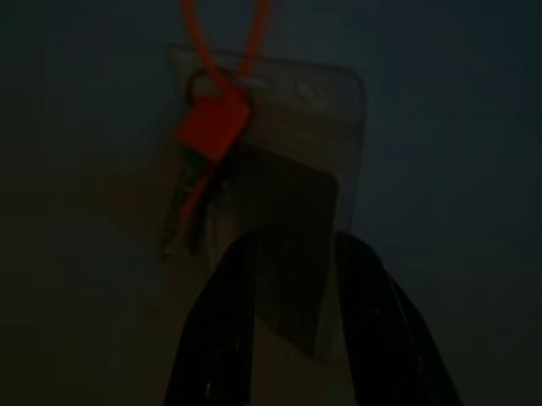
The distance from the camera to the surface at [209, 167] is 0.105 m.
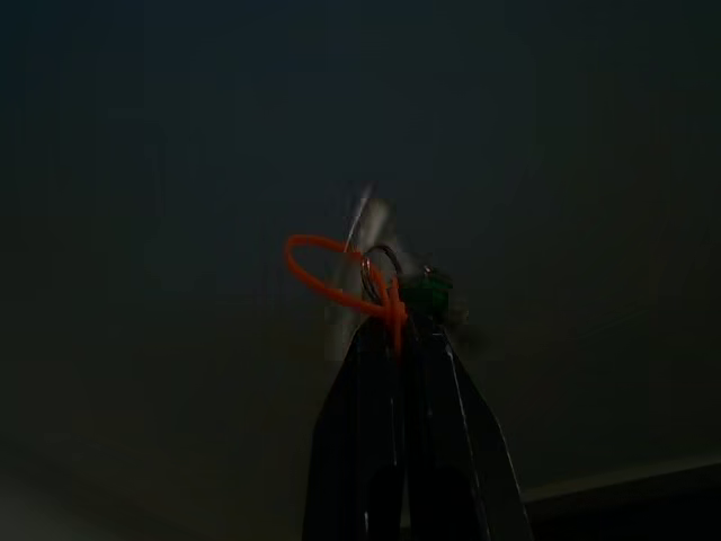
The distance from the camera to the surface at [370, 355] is 0.088 m.
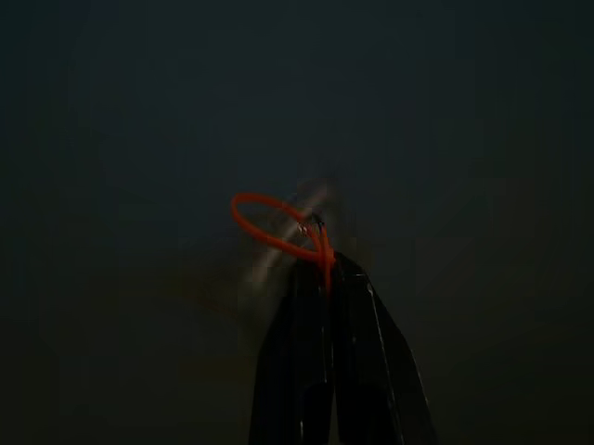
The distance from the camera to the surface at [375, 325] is 0.074 m.
